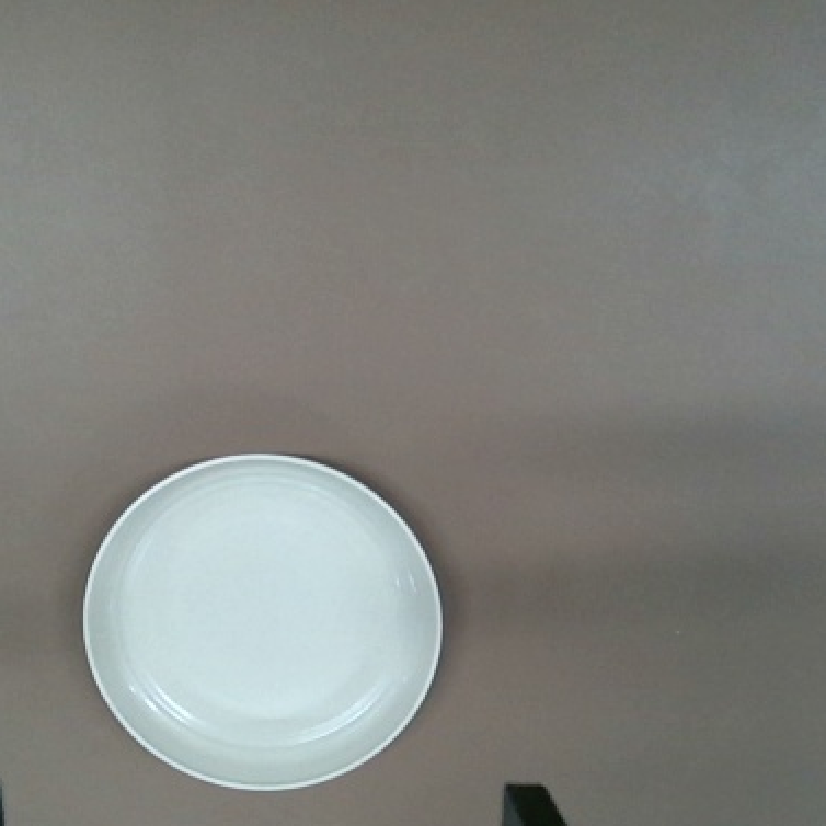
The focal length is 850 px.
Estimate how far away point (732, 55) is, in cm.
42.2
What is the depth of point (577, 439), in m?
0.47
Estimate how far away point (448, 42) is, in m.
0.42
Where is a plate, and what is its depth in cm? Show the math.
Pixel: (264, 610)
Edges: (86, 644), (438, 600)
Span in the image = √((438 − 86)² + (644 − 600)²) = 355 px
Real span ≈ 19.8 cm
Depth = focal length × real span ÷ span in the image = 850 × 19.8 ÷ 355 = 47.4 cm
